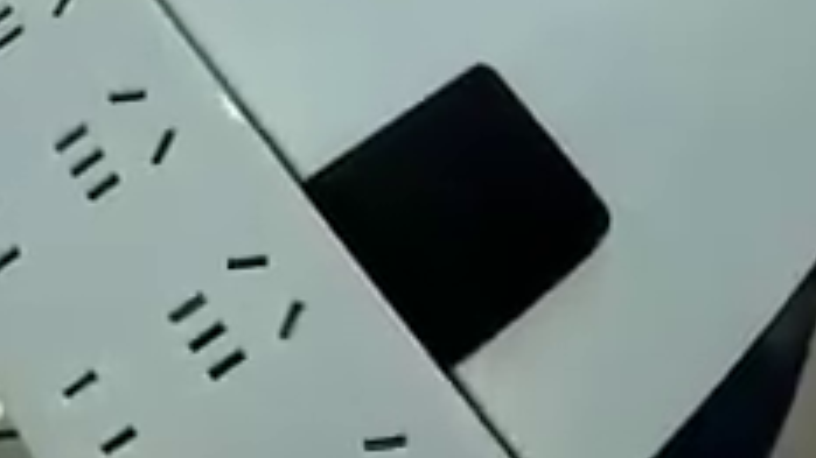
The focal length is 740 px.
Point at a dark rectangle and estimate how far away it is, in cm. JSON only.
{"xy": [460, 204], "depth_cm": 15.7}
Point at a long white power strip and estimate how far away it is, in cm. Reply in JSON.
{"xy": [197, 361], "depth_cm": 13.2}
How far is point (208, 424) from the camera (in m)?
0.128
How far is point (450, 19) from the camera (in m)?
0.175
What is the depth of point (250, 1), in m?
0.172
